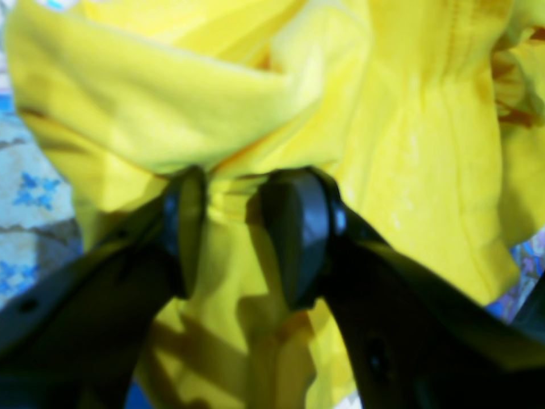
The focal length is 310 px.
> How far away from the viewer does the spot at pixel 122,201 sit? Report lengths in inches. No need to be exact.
~4 inches.
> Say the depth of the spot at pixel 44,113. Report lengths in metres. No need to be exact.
~0.08 metres.
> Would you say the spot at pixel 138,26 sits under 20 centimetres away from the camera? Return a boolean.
True
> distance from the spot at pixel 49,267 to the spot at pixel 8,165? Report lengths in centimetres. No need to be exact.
~3 centimetres.
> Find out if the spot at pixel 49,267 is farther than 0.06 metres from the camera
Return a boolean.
True
